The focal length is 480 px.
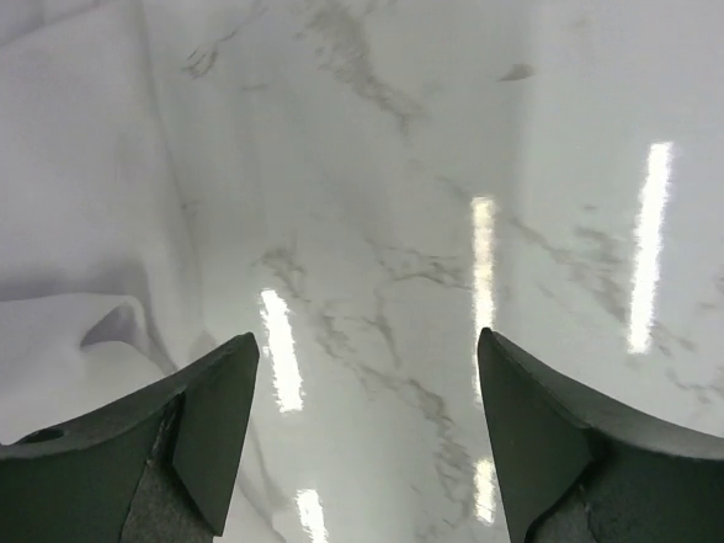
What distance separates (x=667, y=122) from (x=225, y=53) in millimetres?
169

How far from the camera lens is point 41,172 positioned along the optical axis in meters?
0.169

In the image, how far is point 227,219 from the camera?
18.1cm

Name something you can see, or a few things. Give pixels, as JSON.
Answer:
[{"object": "white shirt", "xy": [42, 355]}]

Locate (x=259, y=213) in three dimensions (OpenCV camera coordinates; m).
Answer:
(-0.038, -0.022, 0.182)

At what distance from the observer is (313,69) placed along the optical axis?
16.8 cm

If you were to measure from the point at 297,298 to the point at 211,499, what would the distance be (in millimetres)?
97

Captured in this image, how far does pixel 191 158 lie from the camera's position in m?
0.173

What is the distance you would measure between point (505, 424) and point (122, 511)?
8.6 centimetres

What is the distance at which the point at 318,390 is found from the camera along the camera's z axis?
0.209 m

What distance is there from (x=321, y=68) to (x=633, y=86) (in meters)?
0.118

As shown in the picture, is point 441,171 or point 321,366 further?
point 321,366

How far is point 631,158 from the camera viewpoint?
0.192 meters

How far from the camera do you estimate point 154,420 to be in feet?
0.270

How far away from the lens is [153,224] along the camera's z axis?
0.179 meters

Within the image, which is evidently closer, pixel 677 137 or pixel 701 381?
pixel 677 137

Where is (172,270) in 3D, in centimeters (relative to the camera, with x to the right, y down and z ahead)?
(-7.2, 0.0, 18.5)

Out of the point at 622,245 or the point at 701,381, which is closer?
the point at 622,245
